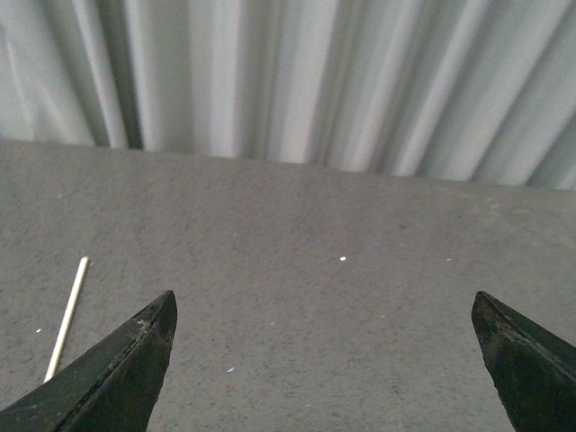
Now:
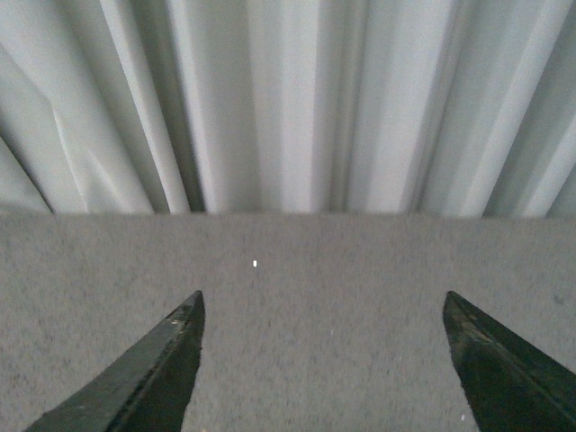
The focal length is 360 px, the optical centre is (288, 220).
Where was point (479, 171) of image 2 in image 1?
[363, 128]
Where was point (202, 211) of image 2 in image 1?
[139, 148]
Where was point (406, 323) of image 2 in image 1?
[293, 228]
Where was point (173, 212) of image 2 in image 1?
[113, 147]
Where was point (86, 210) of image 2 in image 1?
[32, 138]
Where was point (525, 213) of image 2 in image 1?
[399, 167]
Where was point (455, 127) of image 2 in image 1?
[348, 93]
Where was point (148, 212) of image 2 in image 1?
[90, 145]
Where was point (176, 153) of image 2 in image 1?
[119, 94]
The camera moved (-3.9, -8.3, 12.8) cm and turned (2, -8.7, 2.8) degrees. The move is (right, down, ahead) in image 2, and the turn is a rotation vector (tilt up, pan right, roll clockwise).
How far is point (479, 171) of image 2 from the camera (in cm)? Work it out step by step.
Same point in image 1: (363, 128)
Lens distortion: small
With the camera's turn undone = (363, 128) rotated by (-2, 8.7, -2.8) degrees = (417, 133)
Parallax in x = 417 − 479 = -62 px
Pixels from centre = 417 − 288 = 129 px
Depth = (focal length × move right − pixels from centre × move ahead) / parallax = (360 × (-3.9) − 129 × 12.8) / (-62) = (-1404 − 1651.2) / (-62) = -3055.2 / (-62) = 49.3 cm
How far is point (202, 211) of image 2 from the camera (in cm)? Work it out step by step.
Same point in image 1: (139, 148)
Lens distortion: small
With the camera's turn undone = (139, 148) rotated by (-2, 8.7, -2.8) degrees = (198, 170)
Parallax in y = 170 − 211 = -41 px
Pixels from centre = 170 − 220 = -50 px
Depth = (focal length × move down − pixels from centre × move ahead) / parallax = (360 × (-8.3) − (-50) × 12.8) / (-41) = (-2988 − (-640)) / (-41) = -2348 / (-41) = 57.3 cm
